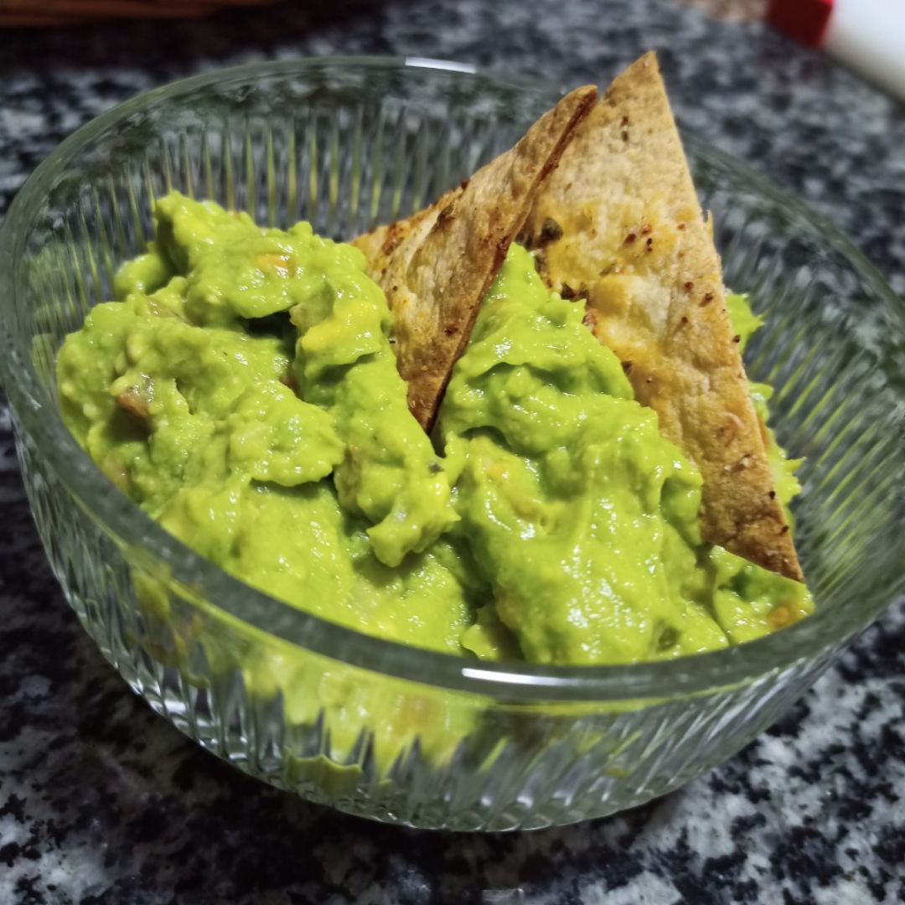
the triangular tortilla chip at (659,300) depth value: 198 mm
